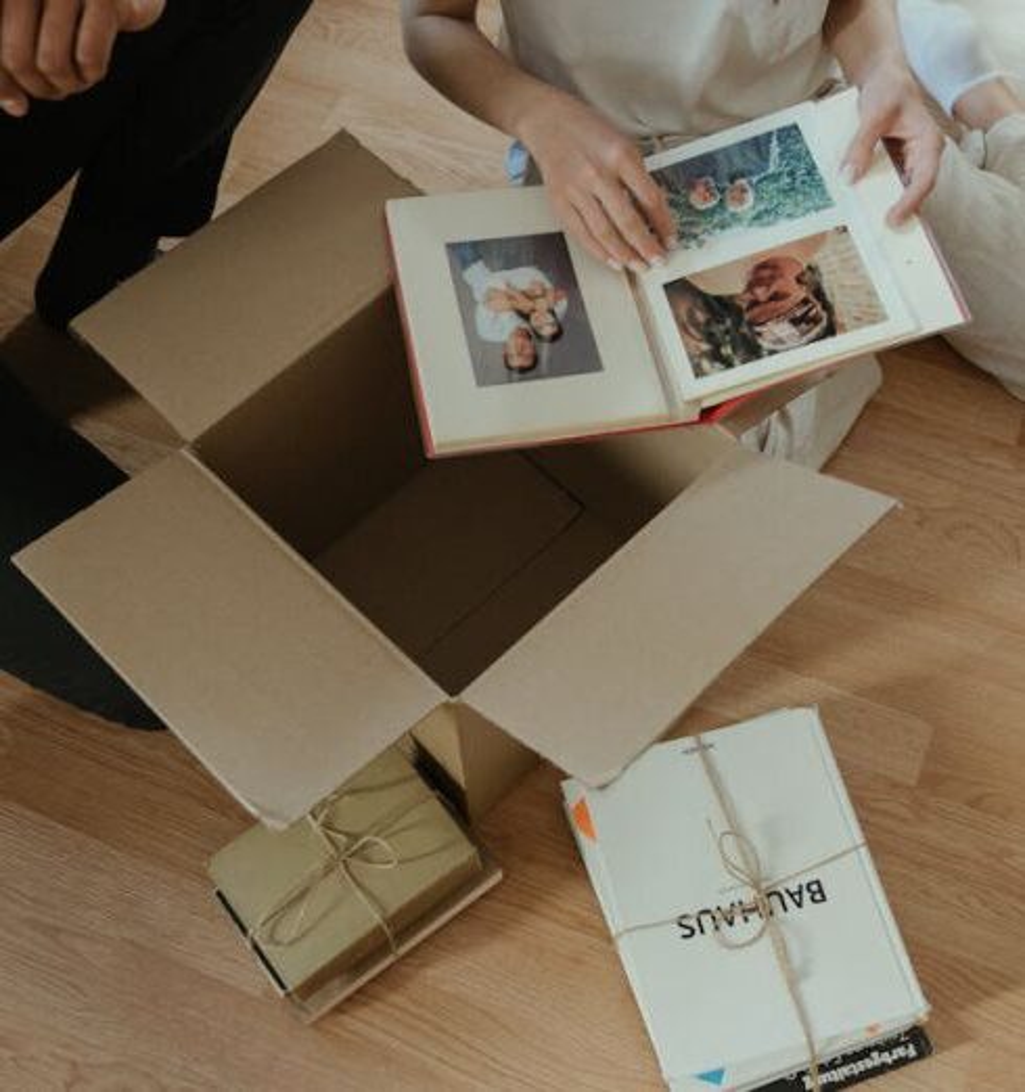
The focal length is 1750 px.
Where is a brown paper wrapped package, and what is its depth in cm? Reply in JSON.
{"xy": [346, 877], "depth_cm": 144.3}
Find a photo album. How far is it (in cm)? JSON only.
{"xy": [676, 316], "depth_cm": 132.0}
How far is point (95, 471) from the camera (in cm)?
144.6
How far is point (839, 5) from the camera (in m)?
1.515
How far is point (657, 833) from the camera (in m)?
1.481
